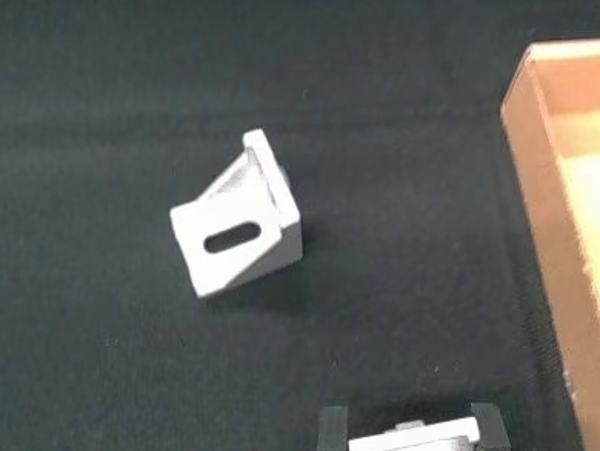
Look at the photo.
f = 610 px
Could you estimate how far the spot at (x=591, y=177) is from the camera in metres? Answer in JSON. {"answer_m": 0.239}
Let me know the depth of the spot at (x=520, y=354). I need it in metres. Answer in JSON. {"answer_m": 0.212}
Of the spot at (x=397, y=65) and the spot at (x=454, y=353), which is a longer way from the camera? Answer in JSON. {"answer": "spot at (x=397, y=65)"}
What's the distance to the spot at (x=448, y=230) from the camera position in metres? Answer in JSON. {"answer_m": 0.231}
